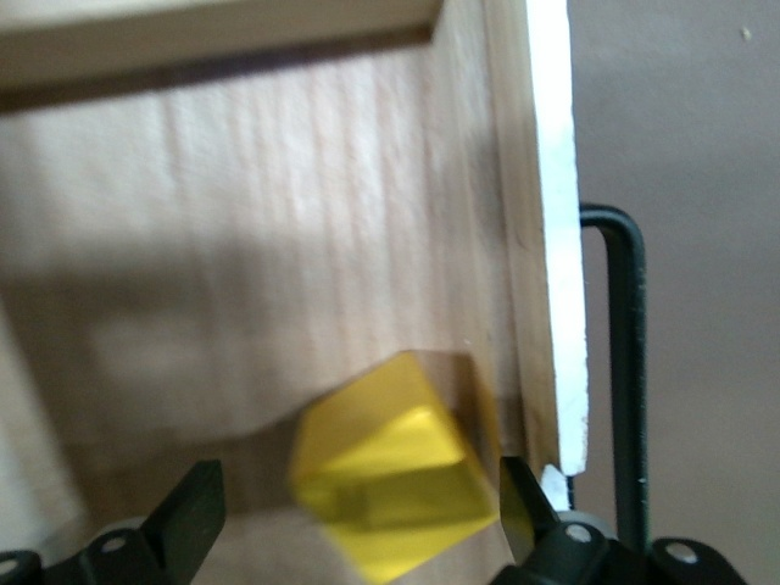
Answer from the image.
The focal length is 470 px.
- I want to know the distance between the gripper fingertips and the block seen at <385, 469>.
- 1.5 cm
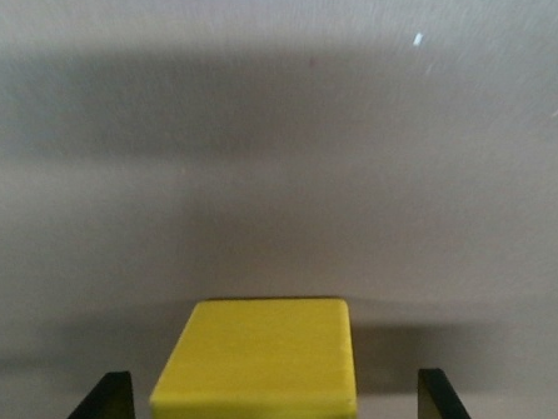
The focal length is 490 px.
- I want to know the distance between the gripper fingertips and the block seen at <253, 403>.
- 4.9 cm
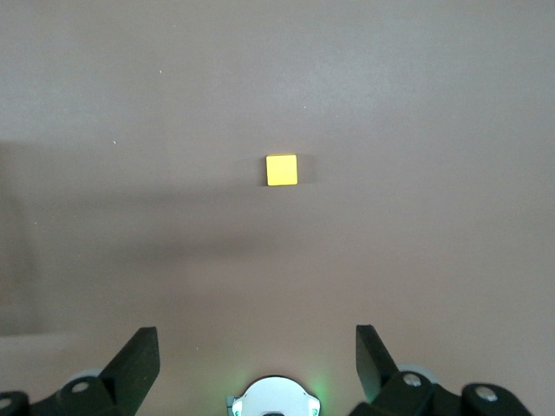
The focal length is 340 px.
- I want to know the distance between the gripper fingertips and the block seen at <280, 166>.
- 42.3 cm
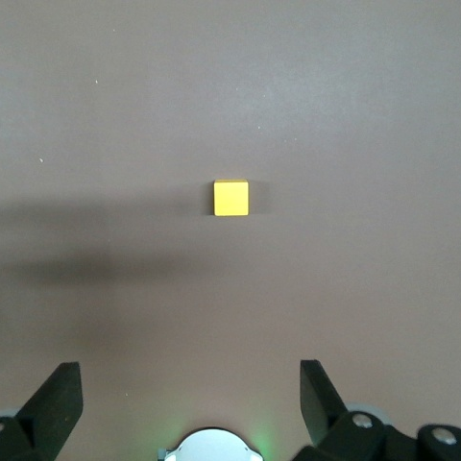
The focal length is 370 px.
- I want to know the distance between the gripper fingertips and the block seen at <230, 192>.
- 40.5 cm
